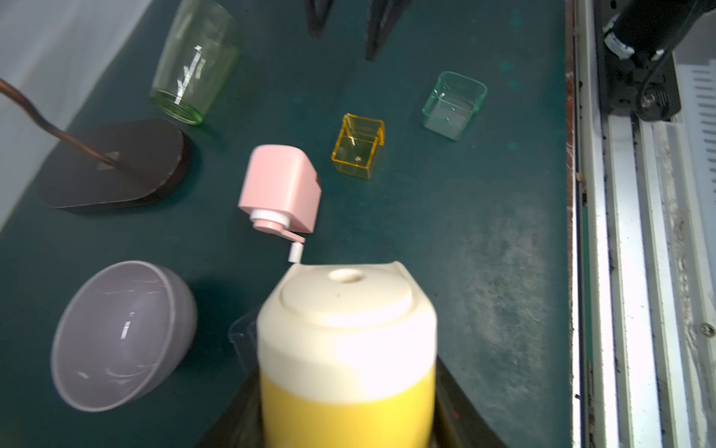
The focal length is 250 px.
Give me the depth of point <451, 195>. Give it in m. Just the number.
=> 0.281
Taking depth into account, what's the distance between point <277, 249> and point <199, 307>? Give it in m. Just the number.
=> 0.104
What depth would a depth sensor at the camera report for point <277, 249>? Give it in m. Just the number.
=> 0.290
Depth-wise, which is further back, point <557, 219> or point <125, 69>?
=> point <125, 69>
